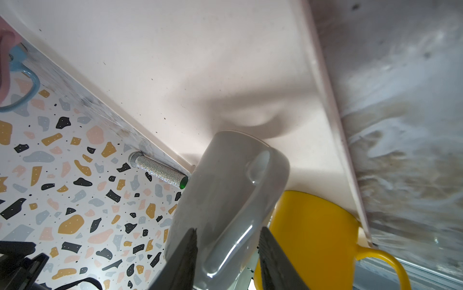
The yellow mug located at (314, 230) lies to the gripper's right.
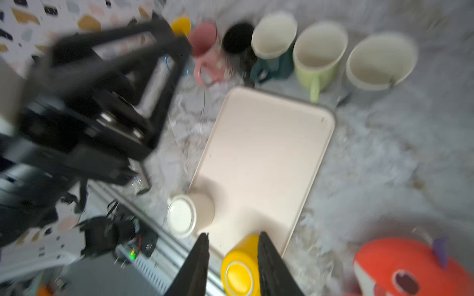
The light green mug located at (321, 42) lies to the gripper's right.
